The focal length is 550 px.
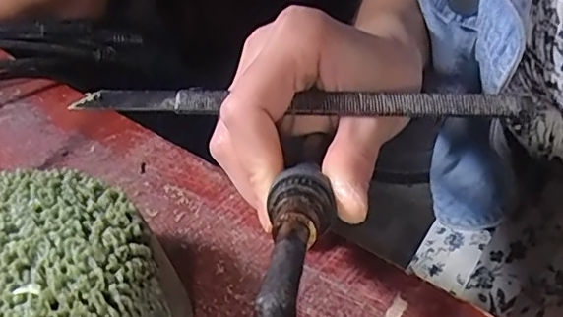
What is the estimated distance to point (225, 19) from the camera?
5.642 feet

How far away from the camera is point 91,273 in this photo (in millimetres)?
144

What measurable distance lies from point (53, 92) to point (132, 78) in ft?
0.19

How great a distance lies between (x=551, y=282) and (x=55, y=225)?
233 millimetres

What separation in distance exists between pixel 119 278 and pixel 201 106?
3.07 inches

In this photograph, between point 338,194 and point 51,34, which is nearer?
point 338,194

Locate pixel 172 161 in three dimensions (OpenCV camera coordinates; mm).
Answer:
(-51, 2, 259)

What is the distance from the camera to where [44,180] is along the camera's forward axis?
0.18 m

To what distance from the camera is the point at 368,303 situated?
0.18 m

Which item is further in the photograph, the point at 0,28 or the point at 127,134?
the point at 0,28

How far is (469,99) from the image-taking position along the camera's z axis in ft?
0.66

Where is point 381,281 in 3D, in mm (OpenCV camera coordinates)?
(34, 42, 190)

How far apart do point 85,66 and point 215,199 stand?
0.541 feet

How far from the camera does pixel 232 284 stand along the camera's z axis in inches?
7.72

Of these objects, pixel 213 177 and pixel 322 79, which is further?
pixel 213 177

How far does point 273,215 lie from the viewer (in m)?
0.17

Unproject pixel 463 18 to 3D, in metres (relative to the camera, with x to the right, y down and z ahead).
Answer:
(0.101, -0.078, 0.307)

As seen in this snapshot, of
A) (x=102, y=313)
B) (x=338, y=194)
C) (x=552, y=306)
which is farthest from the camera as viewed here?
(x=552, y=306)

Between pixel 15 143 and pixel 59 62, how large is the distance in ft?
0.24

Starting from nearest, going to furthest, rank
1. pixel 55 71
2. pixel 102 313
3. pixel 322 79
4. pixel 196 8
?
pixel 102 313 < pixel 322 79 < pixel 55 71 < pixel 196 8

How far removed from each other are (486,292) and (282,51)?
0.685ft

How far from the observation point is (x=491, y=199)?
0.35 metres

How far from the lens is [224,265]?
0.666 feet
